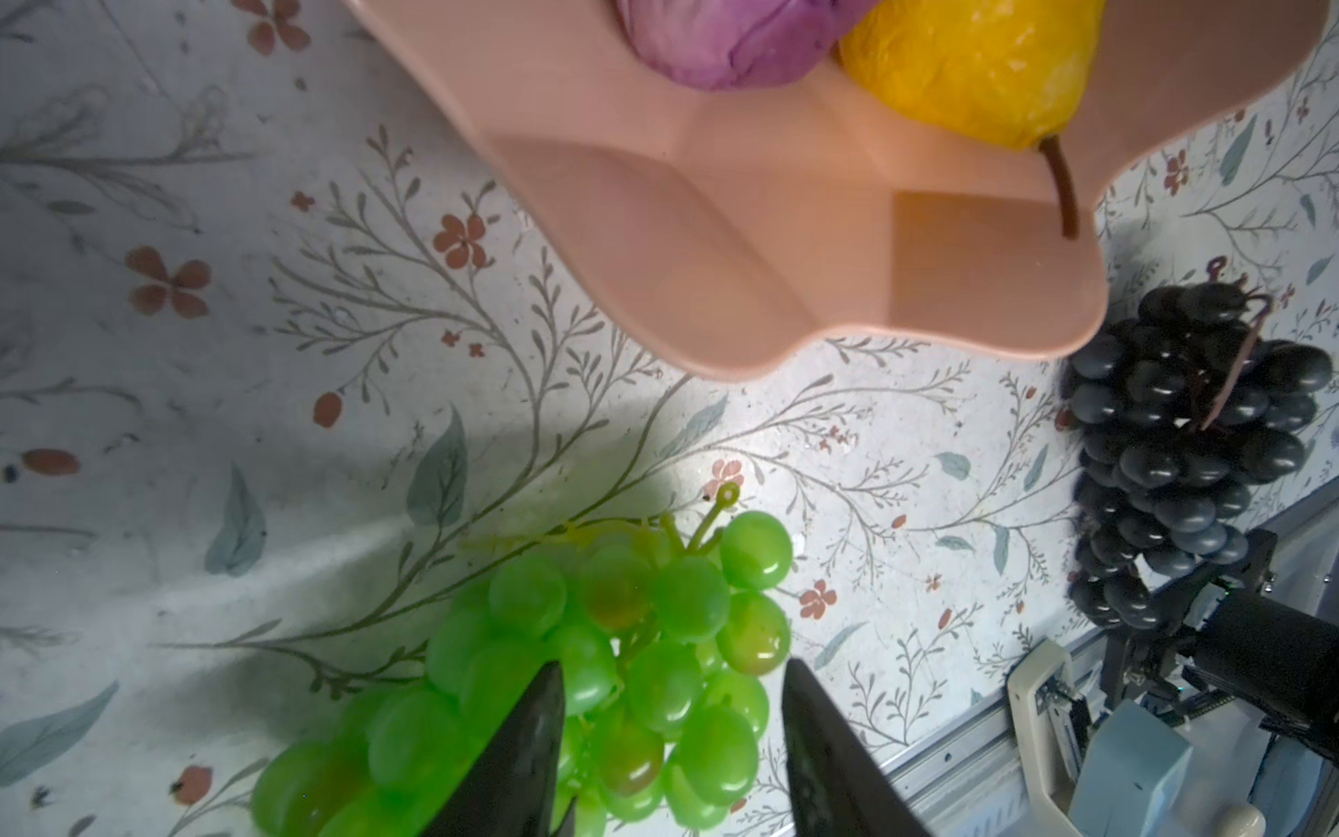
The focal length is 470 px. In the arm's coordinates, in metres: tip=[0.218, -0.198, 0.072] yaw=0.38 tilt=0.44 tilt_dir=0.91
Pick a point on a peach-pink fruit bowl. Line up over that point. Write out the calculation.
Peach-pink fruit bowl: at (755, 222)
Spot straight below the gripper: (592, 546)
Offset right in the image ≈ 0.033 m
Offset up in the image ≈ 0.087 m
Image right, in the arm's axes = (cos(yaw), sin(yaw)) = (cos(0.38), sin(0.38)) = (0.929, 0.371)
Image up, in the arm's axes = (-sin(yaw), cos(yaw)) = (-0.371, 0.929)
Move = offset right × image right + offset up × image up = 0.033 × (0.929, 0.371) + 0.087 × (-0.371, 0.929) = (-0.002, 0.093) m
Goal = tip + move = (0.218, -0.198) + (-0.002, 0.093) = (0.216, -0.105) m
Length of the move = √((-0.002)² + 0.093²) = 0.093 m
Lined up before the move (within 0.02 m)? 0.093 ≥ 0.02, so no
